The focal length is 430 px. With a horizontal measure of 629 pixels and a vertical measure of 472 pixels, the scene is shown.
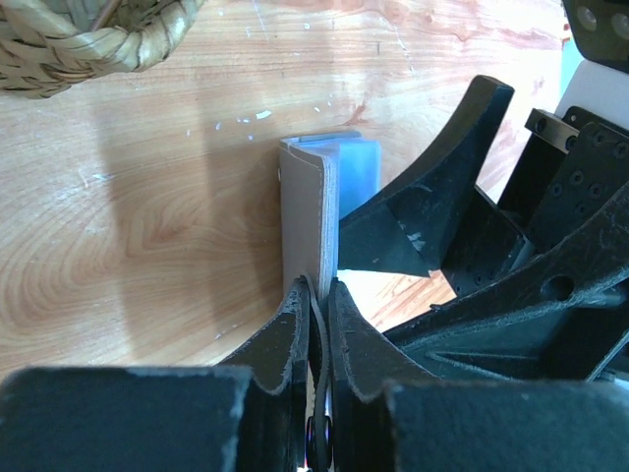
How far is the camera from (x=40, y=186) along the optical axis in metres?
0.135

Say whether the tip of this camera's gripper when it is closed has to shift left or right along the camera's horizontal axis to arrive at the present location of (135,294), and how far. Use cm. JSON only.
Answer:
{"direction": "left", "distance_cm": 7.1}

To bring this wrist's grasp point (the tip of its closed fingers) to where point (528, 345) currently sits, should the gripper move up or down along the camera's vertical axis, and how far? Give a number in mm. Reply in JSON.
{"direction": "down", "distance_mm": 19}

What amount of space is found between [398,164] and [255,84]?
0.134m

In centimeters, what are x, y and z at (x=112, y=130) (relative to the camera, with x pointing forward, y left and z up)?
(14.9, 7.0, 3.7)

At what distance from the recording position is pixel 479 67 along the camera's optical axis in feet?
1.246

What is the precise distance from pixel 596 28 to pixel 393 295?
0.674ft

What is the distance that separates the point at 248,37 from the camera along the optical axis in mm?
187

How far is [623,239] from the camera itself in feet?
0.375

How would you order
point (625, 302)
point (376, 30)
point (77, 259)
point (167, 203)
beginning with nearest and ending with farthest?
1. point (625, 302)
2. point (77, 259)
3. point (167, 203)
4. point (376, 30)

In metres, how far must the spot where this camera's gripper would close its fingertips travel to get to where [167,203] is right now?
0.071

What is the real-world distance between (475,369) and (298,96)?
0.150 meters

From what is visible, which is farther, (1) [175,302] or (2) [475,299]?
(1) [175,302]

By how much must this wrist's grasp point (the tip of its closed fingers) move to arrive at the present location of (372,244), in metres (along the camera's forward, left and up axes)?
(0.057, -0.026, 0.015)

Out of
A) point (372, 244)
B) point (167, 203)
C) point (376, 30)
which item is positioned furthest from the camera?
point (376, 30)

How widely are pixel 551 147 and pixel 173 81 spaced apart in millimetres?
160

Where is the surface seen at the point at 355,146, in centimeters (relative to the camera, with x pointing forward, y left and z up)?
(20.6, -2.0, 4.3)

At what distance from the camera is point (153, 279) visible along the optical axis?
0.551 ft

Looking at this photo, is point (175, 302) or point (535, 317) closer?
point (535, 317)

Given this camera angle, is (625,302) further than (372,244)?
No

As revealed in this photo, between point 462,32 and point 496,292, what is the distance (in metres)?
0.288

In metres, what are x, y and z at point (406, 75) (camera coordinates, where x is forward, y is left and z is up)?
(0.289, -0.063, 0.110)

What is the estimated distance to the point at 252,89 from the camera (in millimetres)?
193

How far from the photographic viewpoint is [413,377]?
0.073m

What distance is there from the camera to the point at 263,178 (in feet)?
0.671

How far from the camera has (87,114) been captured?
14.3 cm

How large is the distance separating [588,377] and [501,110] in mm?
112
